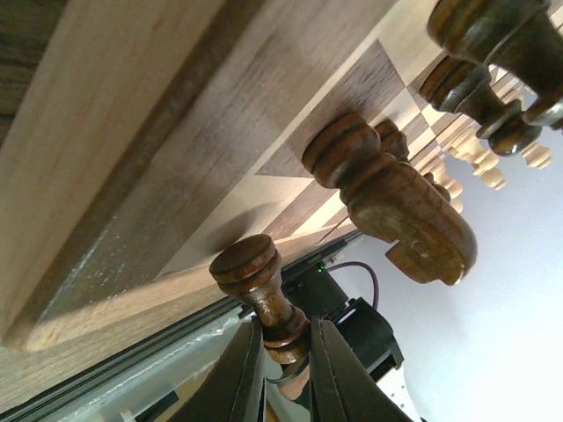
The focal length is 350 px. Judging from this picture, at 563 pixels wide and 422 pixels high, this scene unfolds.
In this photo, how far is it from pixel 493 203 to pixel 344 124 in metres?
0.623

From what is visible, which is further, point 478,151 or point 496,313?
point 496,313

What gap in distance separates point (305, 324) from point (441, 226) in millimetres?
48

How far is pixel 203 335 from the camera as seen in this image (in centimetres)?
34.0

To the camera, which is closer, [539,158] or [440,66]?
[440,66]

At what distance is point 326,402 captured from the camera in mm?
57

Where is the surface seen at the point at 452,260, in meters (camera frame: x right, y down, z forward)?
(0.030, 0.008, 0.062)

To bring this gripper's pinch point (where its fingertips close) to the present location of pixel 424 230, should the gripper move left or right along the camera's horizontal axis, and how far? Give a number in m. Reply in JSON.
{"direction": "right", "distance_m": 0.025}

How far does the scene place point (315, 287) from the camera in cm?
41.6

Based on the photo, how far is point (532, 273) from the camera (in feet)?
1.884

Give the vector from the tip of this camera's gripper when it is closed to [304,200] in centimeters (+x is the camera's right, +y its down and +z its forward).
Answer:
(0.5, -3.9, 0.8)

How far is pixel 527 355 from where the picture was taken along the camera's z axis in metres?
0.599

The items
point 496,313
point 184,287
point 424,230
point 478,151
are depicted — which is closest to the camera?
point 424,230

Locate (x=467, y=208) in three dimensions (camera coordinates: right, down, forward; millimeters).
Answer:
(324, -9, 608)

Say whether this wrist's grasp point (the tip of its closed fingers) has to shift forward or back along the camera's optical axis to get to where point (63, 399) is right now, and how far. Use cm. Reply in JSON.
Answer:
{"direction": "forward", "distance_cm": 11.3}

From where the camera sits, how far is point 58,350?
14.4 cm

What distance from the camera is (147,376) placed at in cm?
31.7

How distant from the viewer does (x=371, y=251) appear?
716 millimetres

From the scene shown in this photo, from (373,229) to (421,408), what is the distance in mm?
812

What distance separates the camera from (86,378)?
0.663 ft

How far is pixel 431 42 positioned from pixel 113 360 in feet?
0.767

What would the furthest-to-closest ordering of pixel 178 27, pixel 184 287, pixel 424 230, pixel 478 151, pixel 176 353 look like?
pixel 176 353
pixel 478 151
pixel 184 287
pixel 424 230
pixel 178 27

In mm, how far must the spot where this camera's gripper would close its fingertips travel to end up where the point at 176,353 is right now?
267

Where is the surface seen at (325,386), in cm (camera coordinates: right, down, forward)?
(0.7, 3.1, 6.1)

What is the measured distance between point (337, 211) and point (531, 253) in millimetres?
577

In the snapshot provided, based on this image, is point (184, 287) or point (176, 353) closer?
point (184, 287)

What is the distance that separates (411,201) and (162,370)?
0.396 metres
